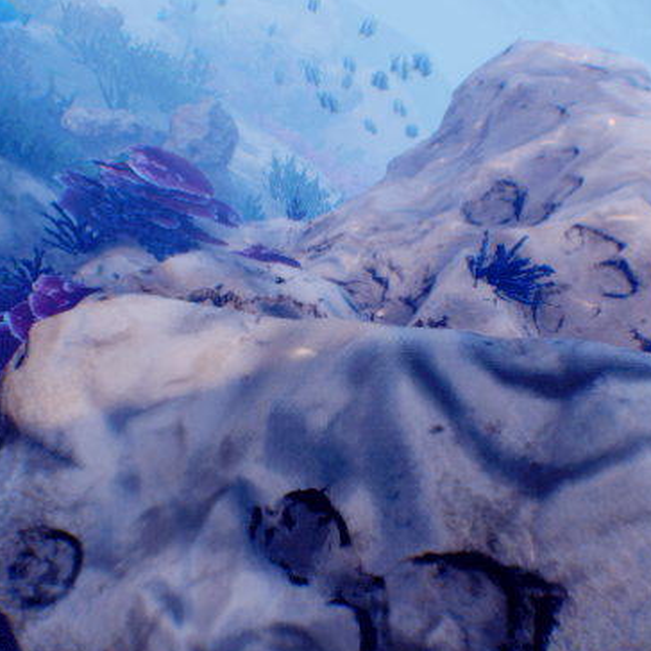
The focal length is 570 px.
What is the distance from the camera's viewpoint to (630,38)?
3818 cm

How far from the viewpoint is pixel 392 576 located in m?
2.60

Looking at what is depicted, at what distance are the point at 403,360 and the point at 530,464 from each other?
75cm

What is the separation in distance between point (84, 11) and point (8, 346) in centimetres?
1673

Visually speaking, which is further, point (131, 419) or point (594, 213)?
point (594, 213)

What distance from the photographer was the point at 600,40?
140ft

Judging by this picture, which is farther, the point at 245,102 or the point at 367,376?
the point at 245,102

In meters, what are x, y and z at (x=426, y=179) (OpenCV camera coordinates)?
(1.28, -1.85, 7.47)

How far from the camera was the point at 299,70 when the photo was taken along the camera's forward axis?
87.4ft

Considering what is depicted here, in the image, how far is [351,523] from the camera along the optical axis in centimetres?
270

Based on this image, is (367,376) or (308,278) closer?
(367,376)

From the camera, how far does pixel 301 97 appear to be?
960 inches

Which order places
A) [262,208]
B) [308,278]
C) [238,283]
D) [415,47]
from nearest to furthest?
1. [238,283]
2. [308,278]
3. [262,208]
4. [415,47]

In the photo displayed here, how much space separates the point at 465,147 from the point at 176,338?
5967 millimetres

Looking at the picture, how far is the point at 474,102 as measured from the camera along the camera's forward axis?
8.23m

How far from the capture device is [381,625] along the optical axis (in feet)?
8.35

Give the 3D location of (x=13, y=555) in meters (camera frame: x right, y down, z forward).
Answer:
(-1.51, 1.11, 2.65)

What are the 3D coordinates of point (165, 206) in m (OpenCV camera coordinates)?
(-1.91, -1.40, 6.76)

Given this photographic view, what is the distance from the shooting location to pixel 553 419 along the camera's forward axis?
2645 mm

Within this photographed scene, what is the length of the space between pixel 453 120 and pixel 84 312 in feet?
22.9

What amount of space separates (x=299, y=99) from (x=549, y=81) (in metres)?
18.8

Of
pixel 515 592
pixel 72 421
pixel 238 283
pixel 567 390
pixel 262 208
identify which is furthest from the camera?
pixel 262 208

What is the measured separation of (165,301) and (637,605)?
2.77 metres
